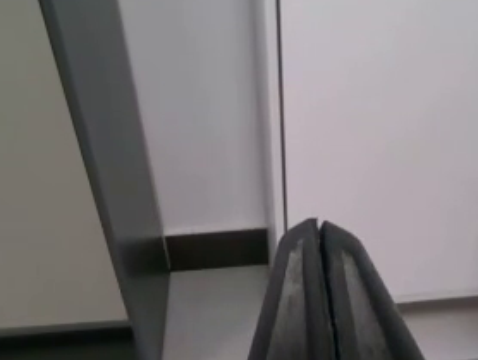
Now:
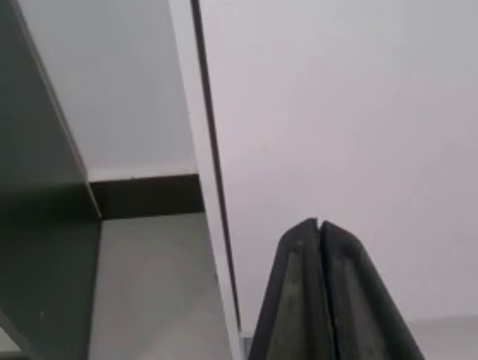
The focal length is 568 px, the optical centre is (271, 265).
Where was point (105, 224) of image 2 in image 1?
[173, 275]
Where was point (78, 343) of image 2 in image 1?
[158, 345]
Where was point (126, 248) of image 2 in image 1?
[190, 295]
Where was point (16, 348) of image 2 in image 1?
[126, 319]
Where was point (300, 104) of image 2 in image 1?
[334, 109]
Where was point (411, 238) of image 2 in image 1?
[409, 217]
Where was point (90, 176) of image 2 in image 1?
[166, 231]
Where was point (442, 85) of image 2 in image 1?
[415, 98]
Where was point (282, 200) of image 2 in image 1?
[324, 181]
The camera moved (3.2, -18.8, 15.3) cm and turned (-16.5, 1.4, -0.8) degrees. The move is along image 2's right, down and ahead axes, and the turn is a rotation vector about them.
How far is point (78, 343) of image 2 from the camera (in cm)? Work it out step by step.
Same point in image 1: (158, 345)
Lens distortion: small
Corrected for the turn = (158, 345) rotated by (16.5, -1.4, 0.8) degrees = (143, 179)
Disparity in y = 179 − 343 = -164 px
Pixels from centre = 179 − 265 = -86 px
Depth = (focal length × move down − pixels from centre × move ahead) ÷ disparity = (568 × (-18.8) − (-86) × 15.3) ÷ (-164) = (-10678.4 − (-1315.8)) ÷ (-164) = -9362.6 ÷ (-164) = 57.1 cm
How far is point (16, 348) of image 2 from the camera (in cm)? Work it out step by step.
Same point in image 1: (126, 319)
Lens distortion: small
Corrected for the turn = (126, 319) rotated by (16.5, -1.4, 0.8) degrees = (109, 151)
Disparity in y = 151 − 348 = -197 px
Pixels from centre = 151 − 265 = -114 px
Depth = (focal length × move down − pixels from centre × move ahead) ÷ disparity = (568 × (-18.8) − (-114) × 15.3) ÷ (-197) = (-10678.4 − (-1744.2)) ÷ (-197) = -8934.2 ÷ (-197) = 45.4 cm
